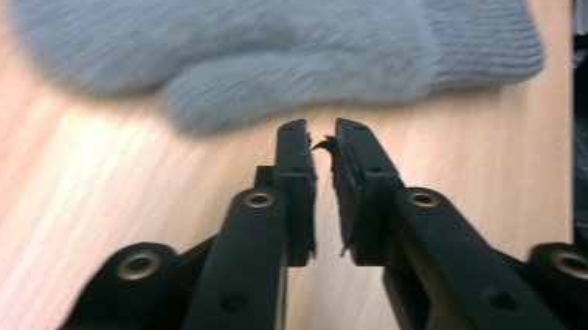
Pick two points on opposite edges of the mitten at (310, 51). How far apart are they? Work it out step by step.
Real size ≈ 23.0 cm
Opposite edges: (27, 51), (542, 51)
Apparent size = 542 - 27 = 515 px
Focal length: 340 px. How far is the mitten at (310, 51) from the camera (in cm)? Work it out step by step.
Distance = focal length * real size / apparent size = 340 * 23.0 / 515 = 15.2 cm
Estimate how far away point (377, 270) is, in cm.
13.0
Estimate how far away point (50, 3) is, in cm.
13.8
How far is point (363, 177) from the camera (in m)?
0.08
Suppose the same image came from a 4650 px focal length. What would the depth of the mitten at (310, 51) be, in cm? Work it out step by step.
Distance = focal length * real size / apparent size = 4650 * 23.0 / 515 = 207.7 cm
